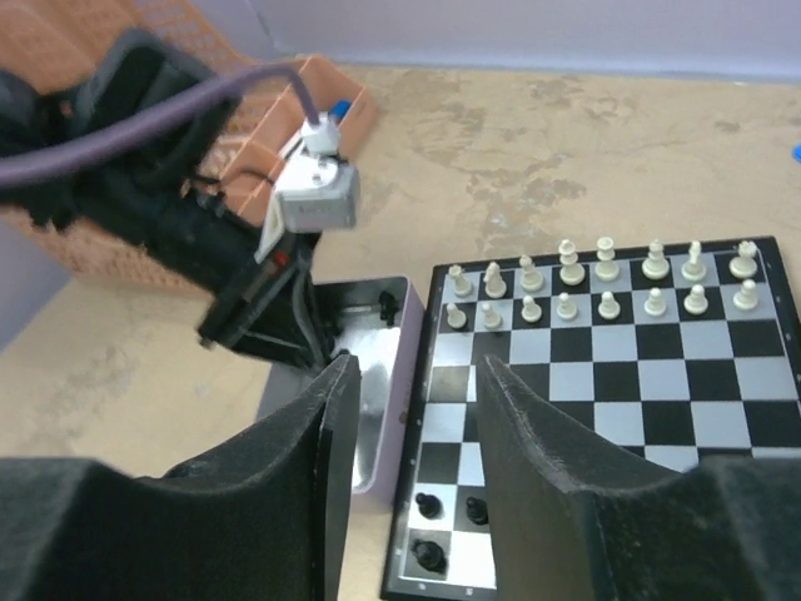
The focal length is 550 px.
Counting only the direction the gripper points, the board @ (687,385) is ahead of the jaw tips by 11 cm.
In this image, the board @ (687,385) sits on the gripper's right.
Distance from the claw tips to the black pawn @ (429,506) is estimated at 25 cm.
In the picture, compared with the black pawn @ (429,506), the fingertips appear higher.
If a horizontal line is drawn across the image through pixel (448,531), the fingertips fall above it.
